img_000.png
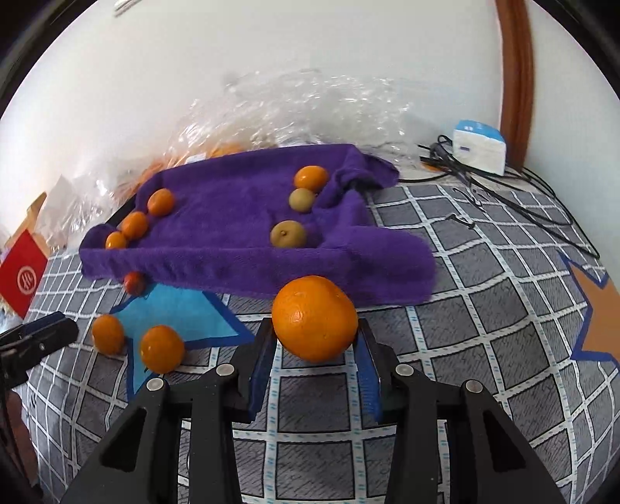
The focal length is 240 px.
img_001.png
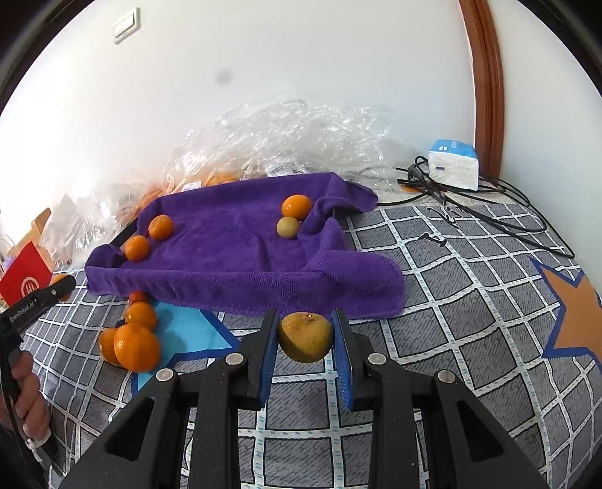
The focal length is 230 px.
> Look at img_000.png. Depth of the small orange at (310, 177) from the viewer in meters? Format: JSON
{"result_m": 0.232}
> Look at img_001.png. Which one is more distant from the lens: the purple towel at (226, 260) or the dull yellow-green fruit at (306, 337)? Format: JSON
{"result": "purple towel"}
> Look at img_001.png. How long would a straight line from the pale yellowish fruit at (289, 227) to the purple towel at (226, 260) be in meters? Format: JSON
{"result_m": 0.074}
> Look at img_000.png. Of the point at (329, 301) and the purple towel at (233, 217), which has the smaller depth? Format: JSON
{"result": "point at (329, 301)"}
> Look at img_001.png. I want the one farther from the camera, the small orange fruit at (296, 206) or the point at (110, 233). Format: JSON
{"result": "point at (110, 233)"}
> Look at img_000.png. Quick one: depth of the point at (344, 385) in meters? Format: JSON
{"result_m": 0.114}
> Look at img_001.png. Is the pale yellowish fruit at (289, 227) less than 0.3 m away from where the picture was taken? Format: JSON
{"result": true}
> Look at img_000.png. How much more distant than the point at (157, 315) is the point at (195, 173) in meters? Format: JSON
{"result_m": 0.153}
